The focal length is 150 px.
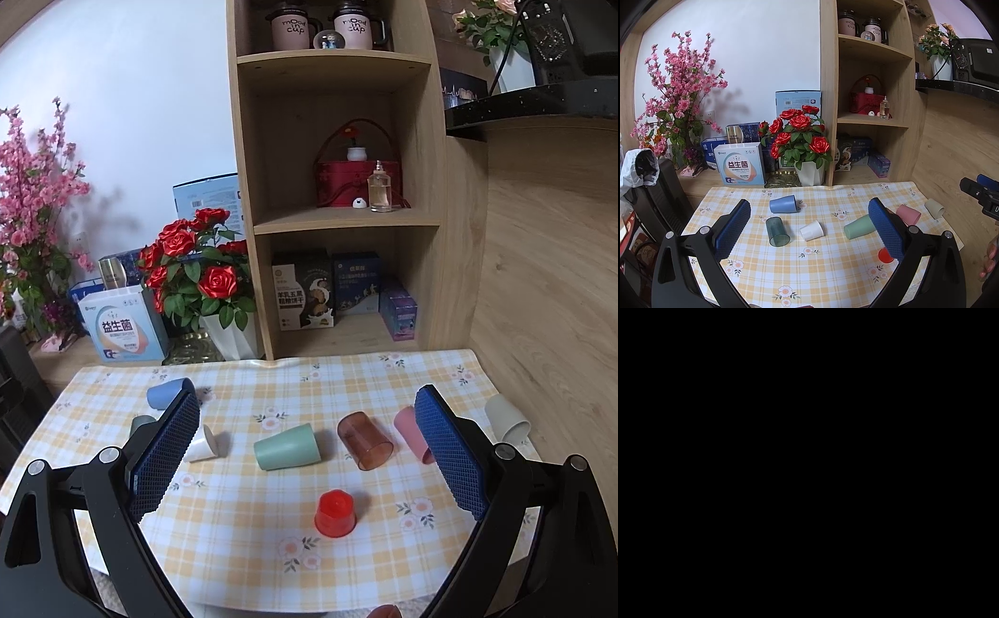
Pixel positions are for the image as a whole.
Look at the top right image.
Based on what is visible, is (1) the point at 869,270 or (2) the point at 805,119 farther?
(2) the point at 805,119

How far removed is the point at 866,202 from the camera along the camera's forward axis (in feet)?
2.088

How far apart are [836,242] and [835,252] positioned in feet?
0.141

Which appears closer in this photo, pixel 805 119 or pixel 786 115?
pixel 805 119

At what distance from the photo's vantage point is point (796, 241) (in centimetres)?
45.6

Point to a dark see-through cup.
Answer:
(777, 231)

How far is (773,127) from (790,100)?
31.3cm

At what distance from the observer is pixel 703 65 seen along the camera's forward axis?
0.720 m

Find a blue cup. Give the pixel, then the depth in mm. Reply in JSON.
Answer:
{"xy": [783, 204], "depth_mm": 557}

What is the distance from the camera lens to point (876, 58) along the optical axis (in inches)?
25.22

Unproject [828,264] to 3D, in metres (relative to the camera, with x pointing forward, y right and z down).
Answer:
(0.366, 0.061, 0.337)

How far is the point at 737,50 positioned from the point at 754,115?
51.8cm

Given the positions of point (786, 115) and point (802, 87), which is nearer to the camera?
point (786, 115)

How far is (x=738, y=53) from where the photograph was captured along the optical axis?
2.393 ft

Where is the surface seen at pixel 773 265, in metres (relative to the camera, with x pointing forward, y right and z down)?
(0.357, -0.112, 0.339)

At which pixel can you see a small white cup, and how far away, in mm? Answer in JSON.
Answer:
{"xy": [812, 230], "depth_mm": 443}

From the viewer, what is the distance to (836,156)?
0.906 metres

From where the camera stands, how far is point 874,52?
0.549m

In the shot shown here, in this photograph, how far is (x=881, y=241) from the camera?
1.396 ft

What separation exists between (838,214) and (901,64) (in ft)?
2.836
